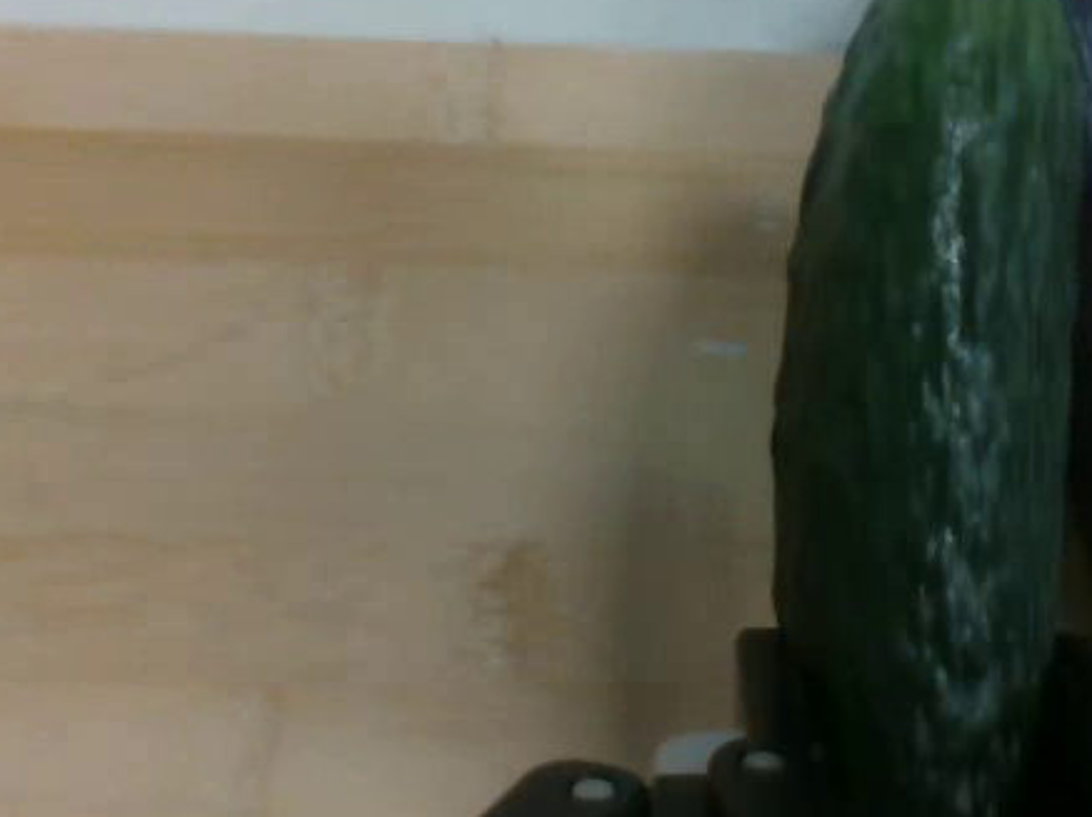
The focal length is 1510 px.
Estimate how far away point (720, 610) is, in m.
0.251
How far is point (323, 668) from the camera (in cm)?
24.3
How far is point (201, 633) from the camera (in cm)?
24.3
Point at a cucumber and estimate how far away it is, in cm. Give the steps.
Pixel: (925, 368)
Edge pixels: (776, 409), (1068, 425)
Size in pixels = sqrt((1068 - 776)^2 + (425 - 409)^2) = 292 px
Real size: about 3.2 cm
Depth = focal length * real size / size in pixels = 1510 * 3.2 / 292 = 16.5 cm
